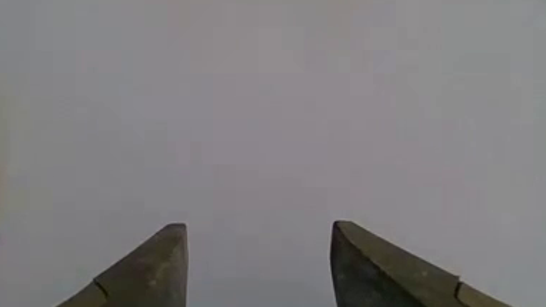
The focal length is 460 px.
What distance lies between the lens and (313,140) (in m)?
0.166

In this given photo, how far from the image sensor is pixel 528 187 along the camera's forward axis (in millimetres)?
163

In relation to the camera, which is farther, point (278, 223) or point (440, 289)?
point (278, 223)

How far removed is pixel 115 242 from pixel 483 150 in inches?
5.07

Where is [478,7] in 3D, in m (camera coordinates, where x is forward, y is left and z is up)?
(0.191, -0.078, 0.056)

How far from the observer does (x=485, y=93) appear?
0.578 ft

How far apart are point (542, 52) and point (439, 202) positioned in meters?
0.073

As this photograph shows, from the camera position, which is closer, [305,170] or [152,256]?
[152,256]

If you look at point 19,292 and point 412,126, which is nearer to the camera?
point 19,292

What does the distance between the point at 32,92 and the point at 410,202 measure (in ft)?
0.473

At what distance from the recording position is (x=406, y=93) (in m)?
0.175

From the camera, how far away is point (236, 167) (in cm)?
16.2

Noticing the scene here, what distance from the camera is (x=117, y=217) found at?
153 millimetres

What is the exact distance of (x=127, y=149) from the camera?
0.163 m

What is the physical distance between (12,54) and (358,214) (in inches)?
5.81

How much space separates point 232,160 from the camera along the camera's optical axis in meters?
0.163

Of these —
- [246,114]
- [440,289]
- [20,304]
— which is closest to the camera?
[440,289]

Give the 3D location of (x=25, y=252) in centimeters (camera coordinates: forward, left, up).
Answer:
(14.7, 8.4, -3.3)

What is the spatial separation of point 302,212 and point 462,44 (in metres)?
0.089

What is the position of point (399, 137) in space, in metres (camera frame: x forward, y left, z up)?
(0.168, -0.043, 0.005)

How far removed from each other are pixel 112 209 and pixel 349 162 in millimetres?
83

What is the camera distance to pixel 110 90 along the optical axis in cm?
17.1

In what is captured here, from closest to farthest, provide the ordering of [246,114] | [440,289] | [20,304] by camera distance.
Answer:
[440,289], [20,304], [246,114]
